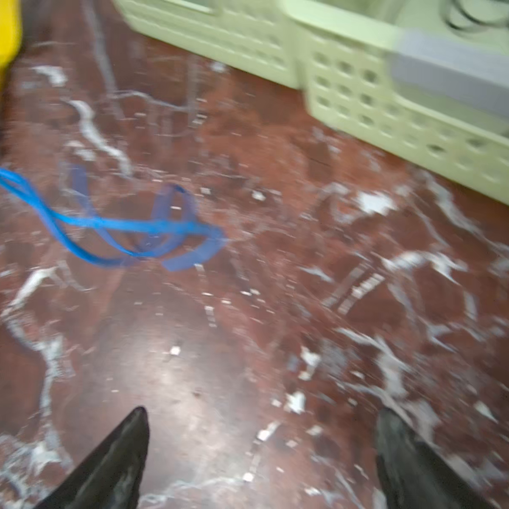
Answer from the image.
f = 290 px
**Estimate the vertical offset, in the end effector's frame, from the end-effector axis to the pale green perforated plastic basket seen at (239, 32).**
12.8 centimetres up

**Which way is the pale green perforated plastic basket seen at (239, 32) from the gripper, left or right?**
Left

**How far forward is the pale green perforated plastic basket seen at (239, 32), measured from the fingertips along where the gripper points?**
Around 17.4 centimetres

